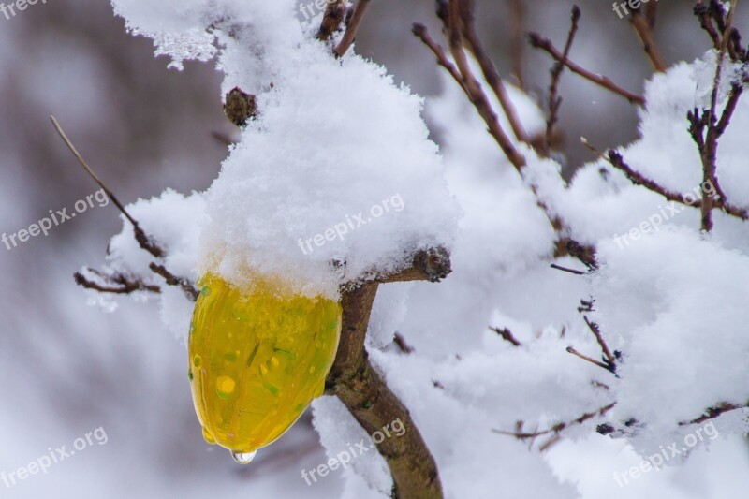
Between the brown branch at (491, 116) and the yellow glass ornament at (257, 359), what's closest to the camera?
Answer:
yellow glass ornament
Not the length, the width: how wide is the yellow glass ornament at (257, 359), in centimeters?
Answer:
4.2
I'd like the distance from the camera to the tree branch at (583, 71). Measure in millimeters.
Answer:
333
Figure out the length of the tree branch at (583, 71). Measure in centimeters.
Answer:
5.2
